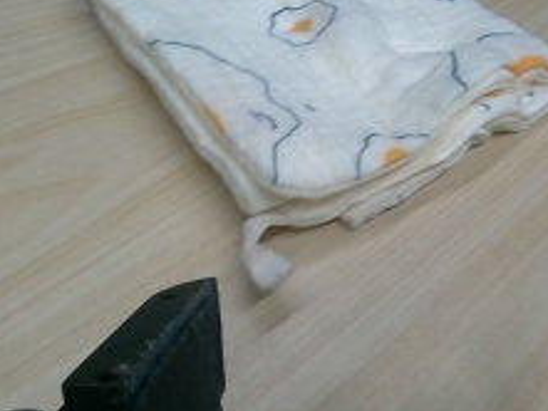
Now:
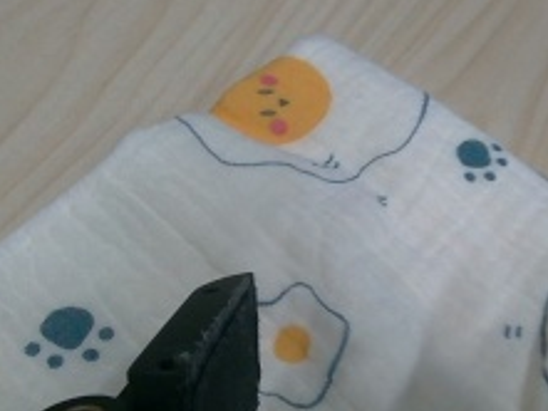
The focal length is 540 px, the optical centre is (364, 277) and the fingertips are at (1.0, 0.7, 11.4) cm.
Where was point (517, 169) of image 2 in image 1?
[468, 0]
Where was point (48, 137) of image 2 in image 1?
out of view
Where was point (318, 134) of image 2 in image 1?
out of view
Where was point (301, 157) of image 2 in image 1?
out of view
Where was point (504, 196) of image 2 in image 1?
[456, 8]
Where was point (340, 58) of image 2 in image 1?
out of view
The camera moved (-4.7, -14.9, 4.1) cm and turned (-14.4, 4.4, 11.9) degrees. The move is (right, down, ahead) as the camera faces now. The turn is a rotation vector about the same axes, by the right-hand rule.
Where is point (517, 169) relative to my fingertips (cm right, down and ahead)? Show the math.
Same point in image 1: (468, 0)
Lens distortion: small
With the camera's turn undone = (468, 0) rotated by (14.4, -4.4, -11.9) degrees = (356, -213)
Disparity in y = -213 - 169 = -382 px
Pixels from centre = -213 - 277 = -490 px
Depth = (focal length * move down - pixels from centre * move ahead) / disparity = (540 * (-14.9) - (-490) * 4.1) / (-382) = (-8046 - (-2009)) / (-382) = -6037 / (-382) = 15.8 cm
Right of the camera = (x - centre x) * depth / focal length = (517 - 364) * 15.8 / 540 = 4.5 cm
Down from the camera = (y - centre y) * depth / focal length = (169 - 277) * 15.8 / 540 = -3.2 cm
Offset = (right, down, depth) - fingertips = (4.5, -3.2, 15.8) - (1.0, 0.7, 11.4) = (3.5, -3.9, 4.4) cm
Would the fingertips close on that exact spot? no
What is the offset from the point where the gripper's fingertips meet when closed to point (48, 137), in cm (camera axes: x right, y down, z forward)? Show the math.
Same point in image 1: out of view, so can't triangulate
Estimated depth: about 15.8 cm
Right of the camera = (x - centre x) * depth / focal length = (48 - 364) * 15.8 / 540 = -9.2 cm
Down from the camera = (y - centre y) * depth / focal length = (137 - 277) * 15.8 / 540 = -4.1 cm
Offset = (right, down, depth) - fingertips = (-9.2, -4.1, 15.8) - (1.0, 0.7, 11.4) = (-10.2, -4.8, 4.4) cm
Would the fingertips close on that exact spot? no
